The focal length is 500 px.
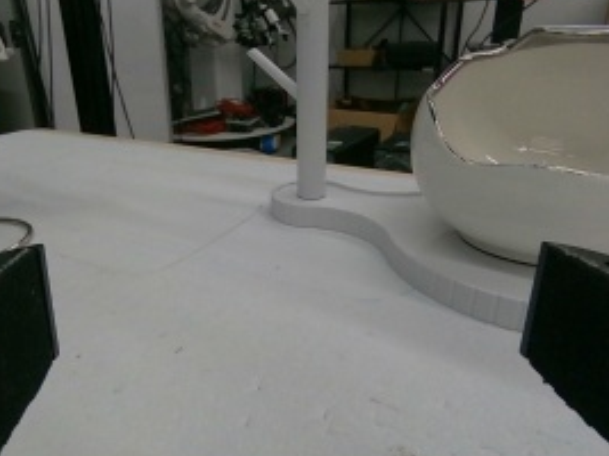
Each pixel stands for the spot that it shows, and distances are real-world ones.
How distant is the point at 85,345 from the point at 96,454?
0.07 m

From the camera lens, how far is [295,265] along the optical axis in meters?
0.29

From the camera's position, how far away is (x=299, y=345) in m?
0.22

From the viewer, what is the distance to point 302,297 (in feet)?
0.83

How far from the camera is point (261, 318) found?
0.23 metres

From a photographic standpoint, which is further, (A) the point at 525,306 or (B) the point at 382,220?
(B) the point at 382,220

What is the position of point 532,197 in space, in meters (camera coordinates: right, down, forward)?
(0.095, -0.013, 0.226)

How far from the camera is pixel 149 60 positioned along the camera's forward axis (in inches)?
101.84

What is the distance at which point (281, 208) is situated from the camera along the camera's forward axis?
346mm

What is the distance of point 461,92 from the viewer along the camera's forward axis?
30.1cm

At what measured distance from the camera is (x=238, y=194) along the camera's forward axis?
1.305ft

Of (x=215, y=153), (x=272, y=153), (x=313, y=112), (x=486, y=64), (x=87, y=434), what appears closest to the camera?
(x=87, y=434)

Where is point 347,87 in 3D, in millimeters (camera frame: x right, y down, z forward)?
(265, -905, 3305)

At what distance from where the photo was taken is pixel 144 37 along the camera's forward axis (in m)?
2.54

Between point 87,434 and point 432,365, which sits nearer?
point 87,434

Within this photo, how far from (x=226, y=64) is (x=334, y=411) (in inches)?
131.86

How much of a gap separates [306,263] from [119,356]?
0.12 m

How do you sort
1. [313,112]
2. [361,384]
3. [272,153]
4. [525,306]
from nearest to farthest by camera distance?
[361,384]
[525,306]
[313,112]
[272,153]

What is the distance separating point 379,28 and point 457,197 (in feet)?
10.70

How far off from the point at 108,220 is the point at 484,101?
26.1 centimetres

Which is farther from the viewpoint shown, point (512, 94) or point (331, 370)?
point (512, 94)

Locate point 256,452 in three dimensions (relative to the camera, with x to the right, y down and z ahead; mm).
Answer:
(-16, 75, 162)

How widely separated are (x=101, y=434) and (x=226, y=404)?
0.151 ft
